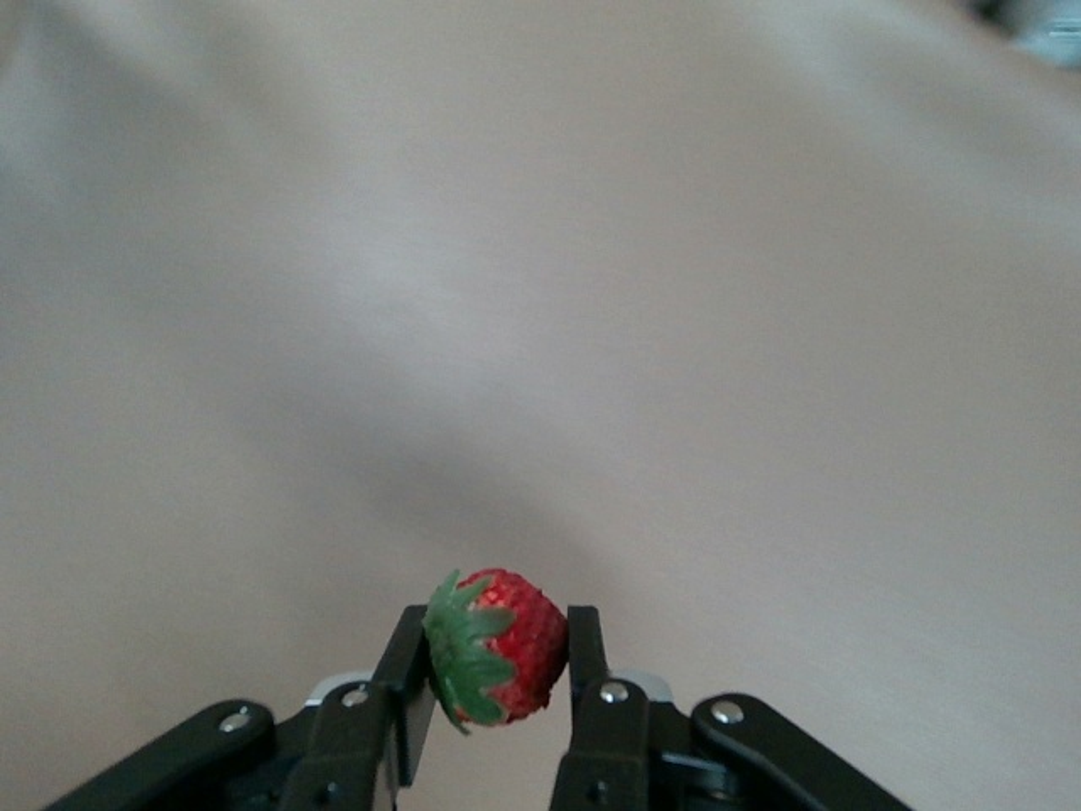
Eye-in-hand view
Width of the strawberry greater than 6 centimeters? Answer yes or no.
no

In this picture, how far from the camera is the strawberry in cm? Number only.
13.4

